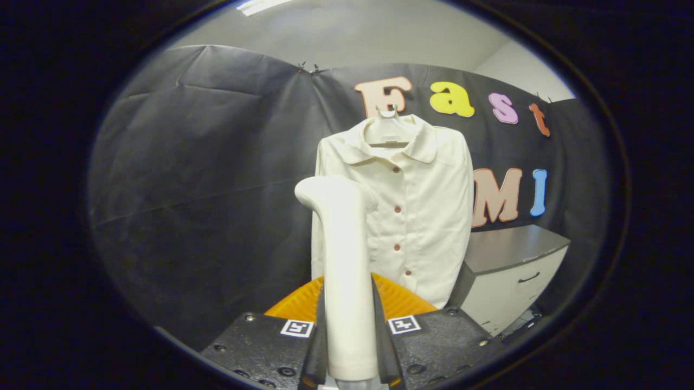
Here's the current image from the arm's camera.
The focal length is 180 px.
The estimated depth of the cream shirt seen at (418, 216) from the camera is 15in.
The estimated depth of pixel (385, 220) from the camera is 16in.
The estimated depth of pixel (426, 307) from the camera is 3in.
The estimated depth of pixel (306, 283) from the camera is 23in.
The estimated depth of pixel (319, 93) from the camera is 29in.
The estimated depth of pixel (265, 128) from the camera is 20in.
